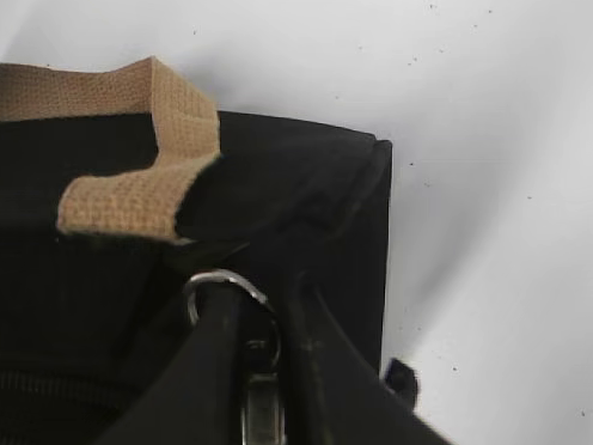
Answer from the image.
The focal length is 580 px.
**Question:** how much further is the spot at pixel (x=572, y=134) than the spot at pixel (x=216, y=316) from the cam
**Answer:** around 18.5 cm

**Question:** Estimate the camera's range to the spot at pixel (x=425, y=171).
**Answer:** around 30.0 cm

**Question:** So how far away from us is the spot at pixel (x=387, y=8) in this picture?
**Answer:** around 29.8 cm

**Question:** What's the 3D distance the spot at pixel (x=549, y=14) to the spot at pixel (x=216, y=316)?
**Answer:** around 25.5 cm

**Question:** From this vantage point, how far off is the spot at pixel (x=421, y=172)?
**Answer:** around 30.1 cm

**Question:** Kindly provide the distance between the spot at pixel (x=425, y=60) and the spot at pixel (x=425, y=171).
**Answer:** around 5.6 cm

